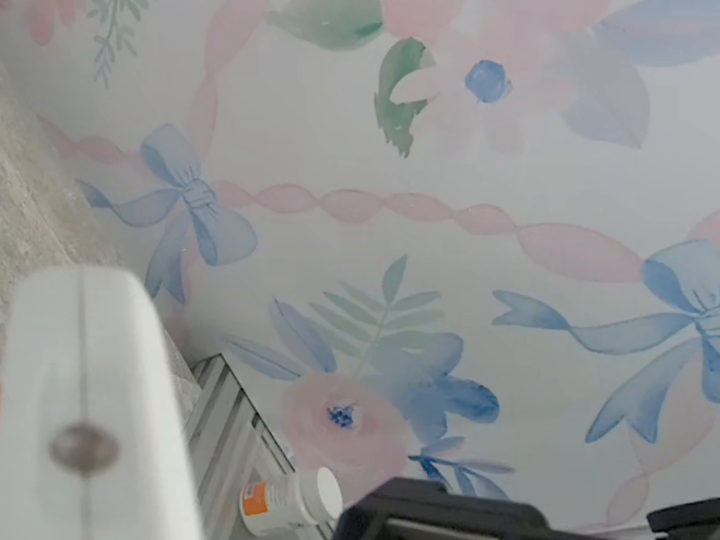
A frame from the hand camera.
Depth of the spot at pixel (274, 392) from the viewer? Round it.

78 cm.

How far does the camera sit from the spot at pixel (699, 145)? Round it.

63 cm.

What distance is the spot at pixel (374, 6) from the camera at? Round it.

60 cm.

